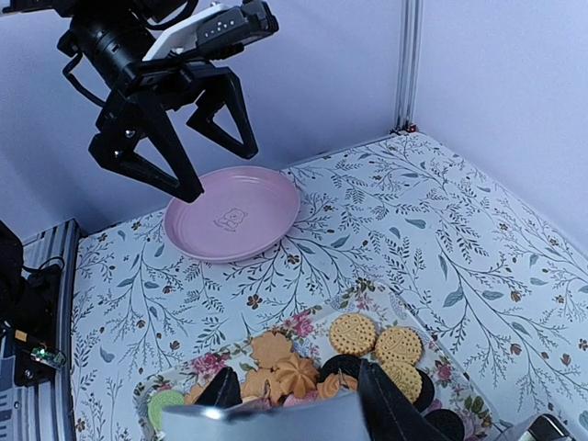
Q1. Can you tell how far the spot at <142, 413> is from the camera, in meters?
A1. Approx. 0.239 meters

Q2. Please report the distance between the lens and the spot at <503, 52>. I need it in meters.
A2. Approx. 0.386 meters

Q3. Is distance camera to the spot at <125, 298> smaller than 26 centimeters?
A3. No

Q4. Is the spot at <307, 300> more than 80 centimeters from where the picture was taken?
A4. No

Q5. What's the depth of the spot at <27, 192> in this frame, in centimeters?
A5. Approx. 41.5 centimeters

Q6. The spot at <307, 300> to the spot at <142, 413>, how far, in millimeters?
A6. Approx. 217 millimeters

